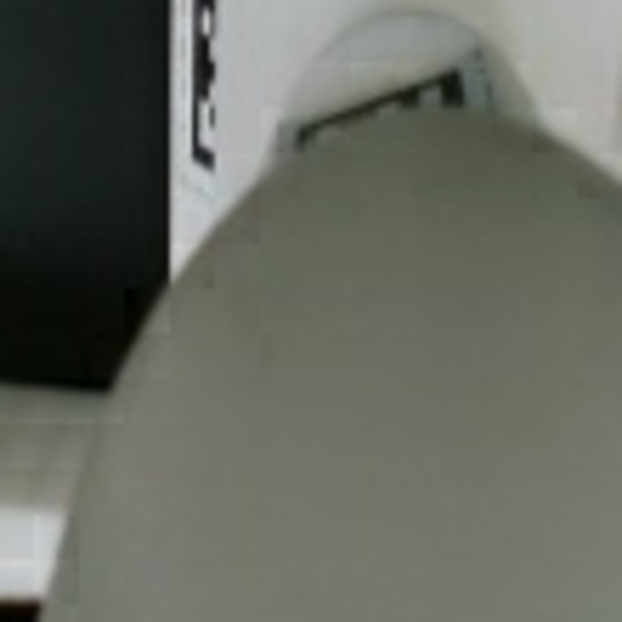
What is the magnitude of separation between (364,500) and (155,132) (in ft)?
0.425

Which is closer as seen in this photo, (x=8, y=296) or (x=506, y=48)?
(x=506, y=48)

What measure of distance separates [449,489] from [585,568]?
0.034 feet

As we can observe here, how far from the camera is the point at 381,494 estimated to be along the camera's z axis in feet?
0.224

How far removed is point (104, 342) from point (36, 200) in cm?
2.2

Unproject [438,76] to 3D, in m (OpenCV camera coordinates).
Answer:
(0.017, -0.018, 0.121)

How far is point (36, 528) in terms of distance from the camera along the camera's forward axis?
0.171 m

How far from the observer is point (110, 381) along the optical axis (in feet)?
0.659

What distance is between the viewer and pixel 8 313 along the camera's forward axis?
0.198 meters

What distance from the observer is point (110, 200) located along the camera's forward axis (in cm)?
19.2

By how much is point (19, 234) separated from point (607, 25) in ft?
0.418

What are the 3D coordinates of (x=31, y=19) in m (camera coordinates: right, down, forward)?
(-0.057, -0.034, 0.185)

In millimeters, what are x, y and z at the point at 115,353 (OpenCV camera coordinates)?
(-43, 5, 199)

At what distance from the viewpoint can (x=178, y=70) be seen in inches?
6.99

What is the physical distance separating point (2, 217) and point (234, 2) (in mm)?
92

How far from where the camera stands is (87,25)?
0.185 m

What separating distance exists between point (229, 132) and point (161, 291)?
0.248 ft

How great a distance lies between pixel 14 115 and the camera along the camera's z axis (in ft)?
0.620

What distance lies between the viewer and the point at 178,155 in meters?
0.181
